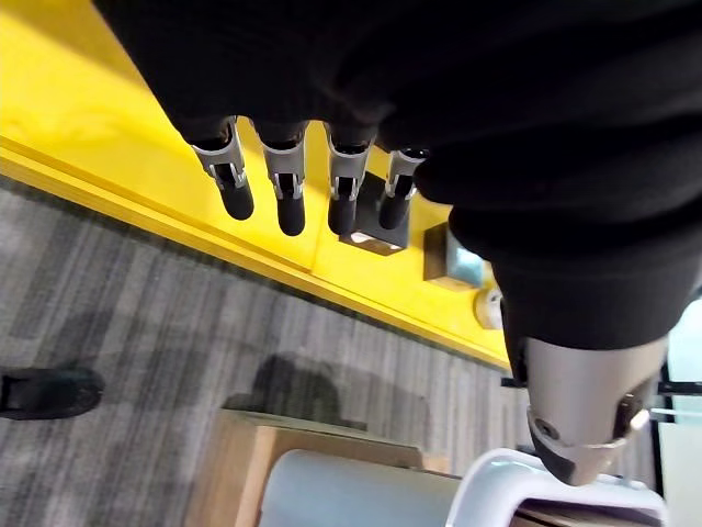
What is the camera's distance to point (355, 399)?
2.352 ft

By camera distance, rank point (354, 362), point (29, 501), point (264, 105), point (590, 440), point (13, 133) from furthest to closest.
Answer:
point (354, 362)
point (29, 501)
point (13, 133)
point (590, 440)
point (264, 105)

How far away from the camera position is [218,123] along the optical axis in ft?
0.298

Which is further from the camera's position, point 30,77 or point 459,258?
point 459,258

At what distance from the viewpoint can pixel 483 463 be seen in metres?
0.237

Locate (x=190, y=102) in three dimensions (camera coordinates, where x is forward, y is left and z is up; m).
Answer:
(0.074, 0.037, 0.039)

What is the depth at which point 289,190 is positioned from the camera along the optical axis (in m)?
0.165

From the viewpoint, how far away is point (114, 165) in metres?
0.347

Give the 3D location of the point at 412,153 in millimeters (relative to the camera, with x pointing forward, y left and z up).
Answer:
(120, -20, 45)

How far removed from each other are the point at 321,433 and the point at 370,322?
0.314m

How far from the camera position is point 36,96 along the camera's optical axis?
320mm

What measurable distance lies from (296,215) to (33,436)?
0.518 metres

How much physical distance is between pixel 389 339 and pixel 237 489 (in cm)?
42.8

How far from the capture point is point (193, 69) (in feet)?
0.208

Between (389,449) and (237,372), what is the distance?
292 mm

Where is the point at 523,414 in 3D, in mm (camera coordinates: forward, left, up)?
(1072, -537, -447)

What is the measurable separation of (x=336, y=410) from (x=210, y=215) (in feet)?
1.544

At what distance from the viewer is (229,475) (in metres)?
0.543

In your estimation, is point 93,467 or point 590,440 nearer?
point 590,440

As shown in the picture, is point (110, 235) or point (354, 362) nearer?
point (110, 235)

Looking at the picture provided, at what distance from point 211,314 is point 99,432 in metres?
0.217

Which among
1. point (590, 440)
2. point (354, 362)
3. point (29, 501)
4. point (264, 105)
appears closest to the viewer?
point (264, 105)

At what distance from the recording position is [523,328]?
0.244 ft
